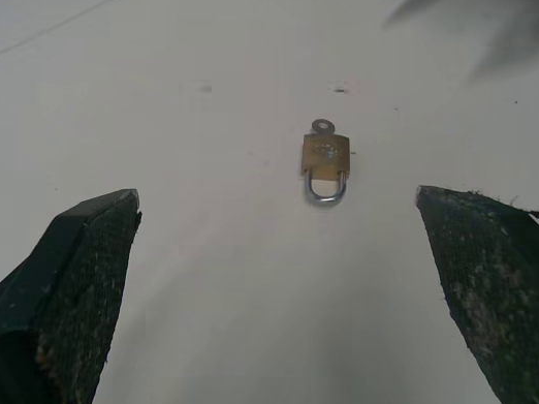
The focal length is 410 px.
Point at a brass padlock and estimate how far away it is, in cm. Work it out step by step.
Pixel: (325, 151)
Edges: (303, 161), (349, 161)
Span in pixels = 349 - 303 = 46 px
Actual span: about 2.2 cm
Depth = focal length * actual span / span in pixels = 410 * 2.2 / 46 = 19.6 cm
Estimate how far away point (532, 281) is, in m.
0.06
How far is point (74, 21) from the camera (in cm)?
34.1
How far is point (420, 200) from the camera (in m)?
0.10
